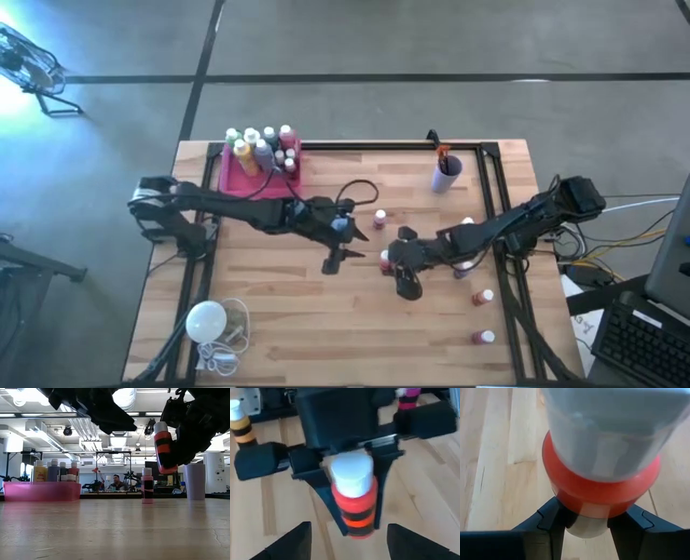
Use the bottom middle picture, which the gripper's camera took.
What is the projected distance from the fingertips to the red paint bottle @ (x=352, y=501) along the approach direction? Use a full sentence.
Looking down the gripper's axis, the fingertips are behind the red paint bottle @ (x=352, y=501) by 1.9 in.
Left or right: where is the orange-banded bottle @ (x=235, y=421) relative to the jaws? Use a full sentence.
Relative to the gripper, the orange-banded bottle @ (x=235, y=421) is on the left.
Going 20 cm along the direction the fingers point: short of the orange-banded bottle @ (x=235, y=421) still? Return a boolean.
true
